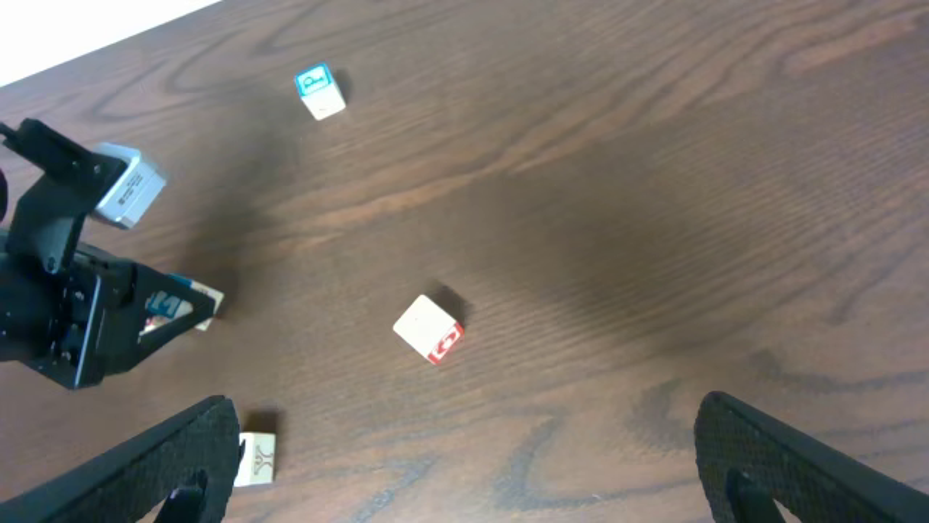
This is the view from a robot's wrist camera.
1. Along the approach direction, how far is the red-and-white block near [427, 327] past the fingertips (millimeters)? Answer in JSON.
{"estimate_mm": 183}
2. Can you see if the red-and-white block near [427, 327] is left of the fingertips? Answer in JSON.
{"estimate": true}
